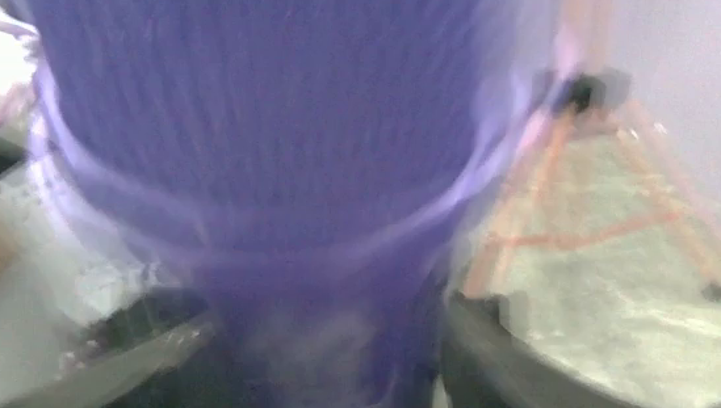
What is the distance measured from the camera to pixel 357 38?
0.095 m

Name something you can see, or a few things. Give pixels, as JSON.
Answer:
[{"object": "microphone", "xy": [252, 92]}]

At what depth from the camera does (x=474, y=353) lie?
0.329 feet

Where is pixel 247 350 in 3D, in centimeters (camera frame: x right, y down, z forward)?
(-2.6, 3.4, 12.9)

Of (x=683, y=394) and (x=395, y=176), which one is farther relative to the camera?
(x=683, y=394)

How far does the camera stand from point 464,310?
0.412ft

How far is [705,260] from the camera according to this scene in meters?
0.691

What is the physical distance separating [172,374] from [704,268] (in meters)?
0.742

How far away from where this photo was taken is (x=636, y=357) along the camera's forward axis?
0.615 metres

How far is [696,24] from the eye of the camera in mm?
766

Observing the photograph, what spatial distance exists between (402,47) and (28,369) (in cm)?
82.7

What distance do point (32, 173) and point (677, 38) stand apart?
824 mm

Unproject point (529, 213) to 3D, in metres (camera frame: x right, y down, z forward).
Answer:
(0.237, 0.013, 0.801)

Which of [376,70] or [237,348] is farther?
[237,348]

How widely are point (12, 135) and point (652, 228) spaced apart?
72.0 centimetres

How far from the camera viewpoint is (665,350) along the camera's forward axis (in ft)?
2.016

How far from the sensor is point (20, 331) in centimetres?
79.7

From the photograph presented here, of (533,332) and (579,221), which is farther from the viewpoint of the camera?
(579,221)
